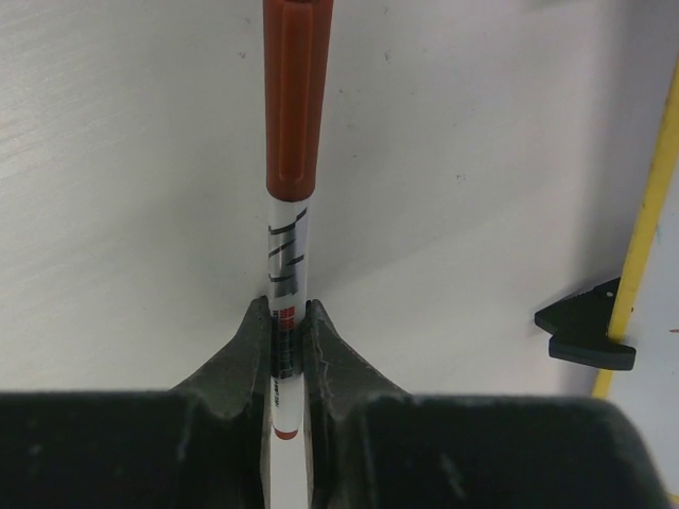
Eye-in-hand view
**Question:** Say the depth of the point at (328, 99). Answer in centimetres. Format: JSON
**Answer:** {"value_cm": 11.9}

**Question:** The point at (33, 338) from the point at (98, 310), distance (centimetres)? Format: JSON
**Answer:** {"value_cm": 1.9}

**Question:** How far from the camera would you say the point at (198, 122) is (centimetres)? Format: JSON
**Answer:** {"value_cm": 10.8}

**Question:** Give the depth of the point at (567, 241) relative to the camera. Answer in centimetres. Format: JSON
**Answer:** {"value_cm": 19.7}

